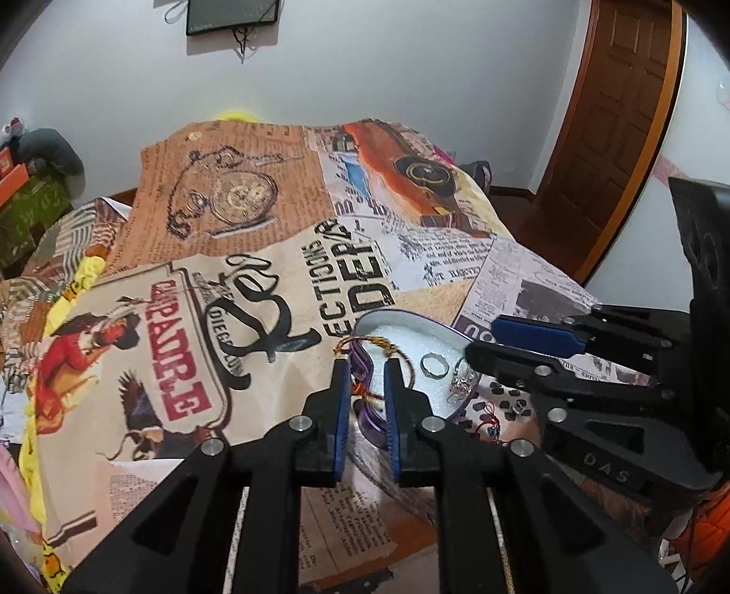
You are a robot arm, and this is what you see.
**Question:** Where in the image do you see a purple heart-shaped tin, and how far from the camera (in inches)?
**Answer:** 368,422, 6.4 inches

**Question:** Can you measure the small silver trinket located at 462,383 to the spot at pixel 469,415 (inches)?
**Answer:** 1.3 inches

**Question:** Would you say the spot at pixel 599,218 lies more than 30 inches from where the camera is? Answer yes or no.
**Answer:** yes

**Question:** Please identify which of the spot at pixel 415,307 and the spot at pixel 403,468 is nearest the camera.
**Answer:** the spot at pixel 403,468

